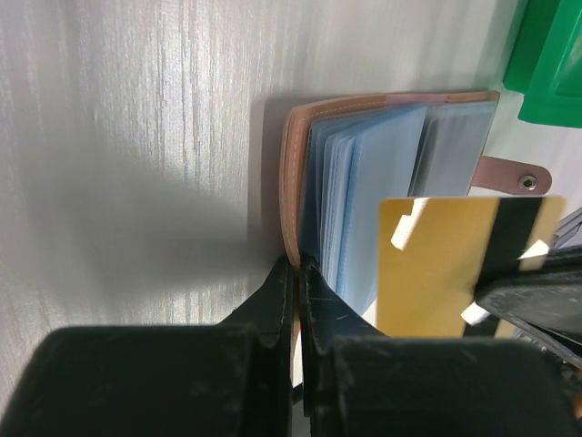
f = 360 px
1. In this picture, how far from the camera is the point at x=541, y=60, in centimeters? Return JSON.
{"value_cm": 17.2}
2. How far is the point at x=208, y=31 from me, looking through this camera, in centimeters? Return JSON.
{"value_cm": 9.0}
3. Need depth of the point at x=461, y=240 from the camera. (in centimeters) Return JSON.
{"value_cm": 12.5}
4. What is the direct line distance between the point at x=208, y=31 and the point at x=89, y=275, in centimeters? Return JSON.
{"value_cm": 7.3}
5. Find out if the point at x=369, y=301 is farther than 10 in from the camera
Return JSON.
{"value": false}
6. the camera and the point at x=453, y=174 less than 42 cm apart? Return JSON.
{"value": true}
